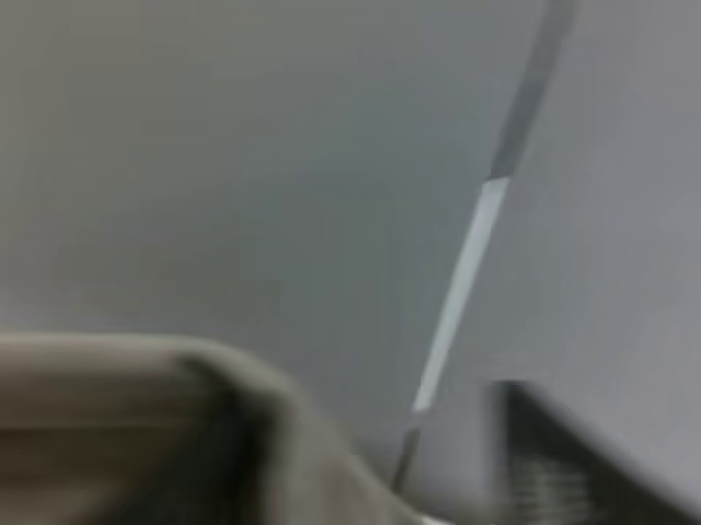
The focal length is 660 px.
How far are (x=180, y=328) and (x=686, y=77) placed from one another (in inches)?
9.79

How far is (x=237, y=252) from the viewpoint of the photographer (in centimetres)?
30.4

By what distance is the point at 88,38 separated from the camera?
0.874ft

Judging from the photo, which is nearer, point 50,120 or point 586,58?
point 586,58

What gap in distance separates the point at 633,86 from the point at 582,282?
0.080 metres

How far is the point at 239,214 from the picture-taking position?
29.3 centimetres

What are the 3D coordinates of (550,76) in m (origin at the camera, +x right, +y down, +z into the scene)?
(0.071, -0.067, 0.235)

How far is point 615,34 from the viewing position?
0.226 metres

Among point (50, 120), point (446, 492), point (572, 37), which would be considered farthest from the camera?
point (446, 492)

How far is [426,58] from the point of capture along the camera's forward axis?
24.2 centimetres

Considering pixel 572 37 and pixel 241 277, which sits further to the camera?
pixel 241 277

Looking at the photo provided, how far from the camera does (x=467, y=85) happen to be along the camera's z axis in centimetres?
24.3

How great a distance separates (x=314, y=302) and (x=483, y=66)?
0.428 ft

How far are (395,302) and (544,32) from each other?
0.128m

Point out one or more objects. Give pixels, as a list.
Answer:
- cloth (110, 438)

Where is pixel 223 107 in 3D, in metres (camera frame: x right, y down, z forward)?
(-0.050, -0.064, 0.268)

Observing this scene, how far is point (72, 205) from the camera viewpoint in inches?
12.23

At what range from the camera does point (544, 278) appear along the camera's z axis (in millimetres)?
275
